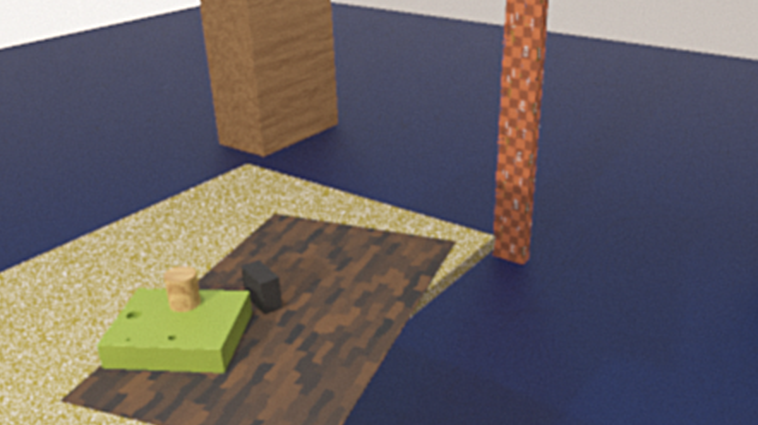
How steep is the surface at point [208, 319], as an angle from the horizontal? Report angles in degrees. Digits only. 0
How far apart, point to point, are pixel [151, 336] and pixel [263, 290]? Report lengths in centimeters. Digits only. 16.7
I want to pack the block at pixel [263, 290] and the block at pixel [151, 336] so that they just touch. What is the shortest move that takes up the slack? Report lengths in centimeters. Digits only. 1.2
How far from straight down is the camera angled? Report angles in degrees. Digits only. 64
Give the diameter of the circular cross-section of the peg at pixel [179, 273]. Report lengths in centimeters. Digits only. 4.2
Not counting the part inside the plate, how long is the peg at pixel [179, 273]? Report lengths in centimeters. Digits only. 4.9
